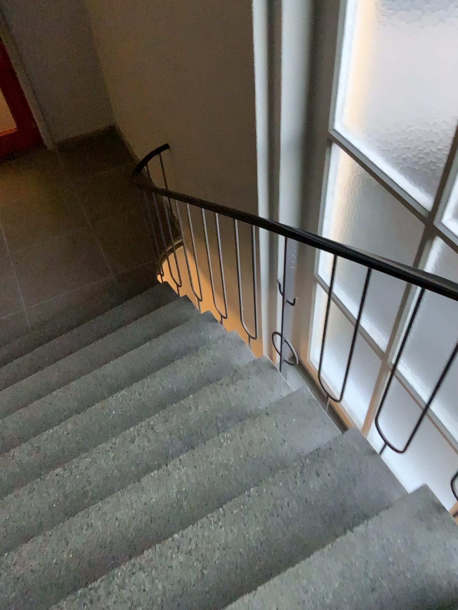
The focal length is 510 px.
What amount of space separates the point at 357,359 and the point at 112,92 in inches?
139

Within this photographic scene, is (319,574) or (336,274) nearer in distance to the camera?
(319,574)

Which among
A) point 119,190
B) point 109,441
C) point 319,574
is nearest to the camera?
point 319,574

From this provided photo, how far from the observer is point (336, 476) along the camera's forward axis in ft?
5.98

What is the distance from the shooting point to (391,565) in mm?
1479

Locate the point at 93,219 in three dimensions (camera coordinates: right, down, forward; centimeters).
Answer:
(-123, -72, 465)

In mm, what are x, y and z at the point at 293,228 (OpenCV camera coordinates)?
(283, -302, 2207)

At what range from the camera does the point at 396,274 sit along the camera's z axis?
1.32 m

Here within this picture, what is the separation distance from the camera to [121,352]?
3.14m

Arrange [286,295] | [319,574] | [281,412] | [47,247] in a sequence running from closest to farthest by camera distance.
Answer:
1. [319,574]
2. [281,412]
3. [286,295]
4. [47,247]

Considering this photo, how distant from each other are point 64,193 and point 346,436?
393 cm

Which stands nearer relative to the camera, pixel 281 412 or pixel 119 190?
pixel 281 412

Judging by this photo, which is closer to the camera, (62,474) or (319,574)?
(319,574)

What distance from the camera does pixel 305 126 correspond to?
2148 millimetres

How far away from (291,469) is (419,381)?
0.68 meters

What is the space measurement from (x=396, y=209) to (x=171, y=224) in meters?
1.97

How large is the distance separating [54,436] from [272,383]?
3.67 feet

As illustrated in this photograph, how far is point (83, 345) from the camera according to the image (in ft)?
11.1

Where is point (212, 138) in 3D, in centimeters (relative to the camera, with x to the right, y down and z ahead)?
(-8, -85, 271)

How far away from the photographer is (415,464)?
7.87 feet

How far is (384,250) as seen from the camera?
216 cm

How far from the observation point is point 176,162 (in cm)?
363

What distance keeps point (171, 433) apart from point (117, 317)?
1505 millimetres
